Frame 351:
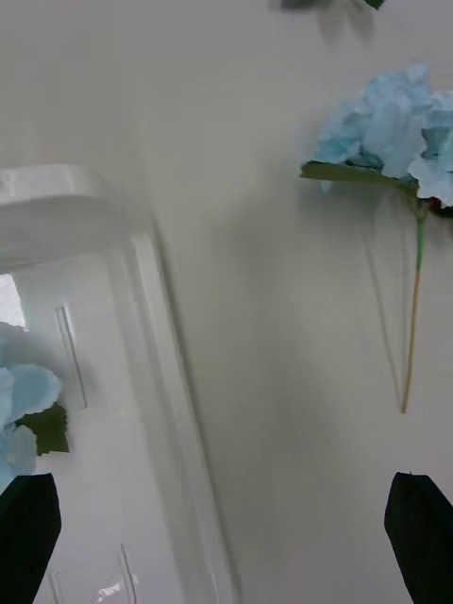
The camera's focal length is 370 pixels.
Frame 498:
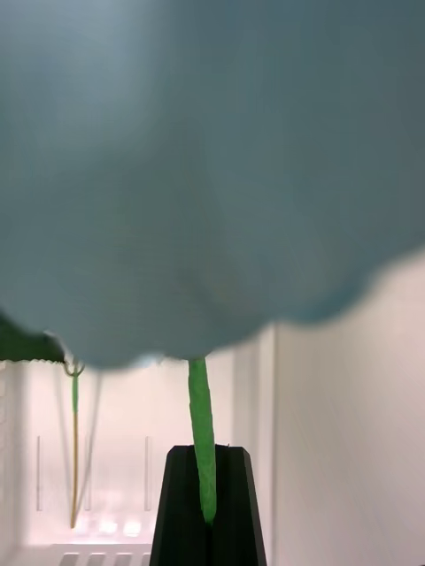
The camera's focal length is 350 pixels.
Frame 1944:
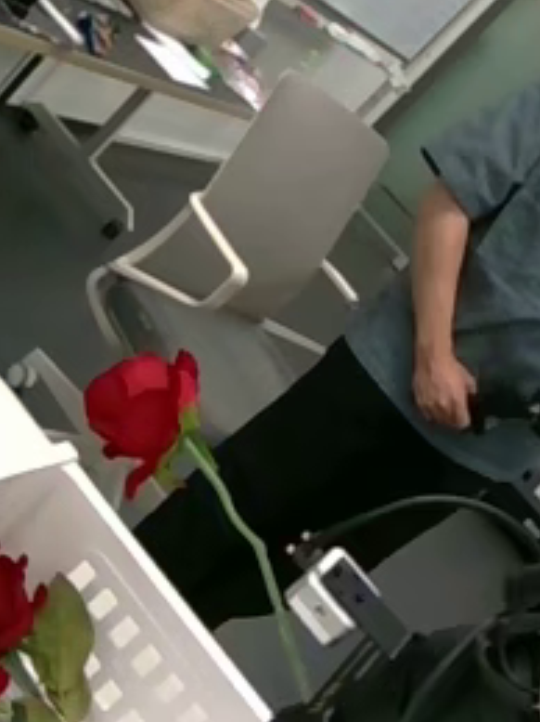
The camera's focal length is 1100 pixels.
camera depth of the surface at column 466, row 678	589 mm
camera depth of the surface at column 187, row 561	1706 mm
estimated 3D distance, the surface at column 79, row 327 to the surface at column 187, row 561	1489 mm
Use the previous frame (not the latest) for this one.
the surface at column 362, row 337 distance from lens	354 mm
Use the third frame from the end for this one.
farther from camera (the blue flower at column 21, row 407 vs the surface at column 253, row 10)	the surface at column 253, row 10
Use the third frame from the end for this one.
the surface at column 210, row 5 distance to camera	296 mm
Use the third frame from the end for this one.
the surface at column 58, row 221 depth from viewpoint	187 mm
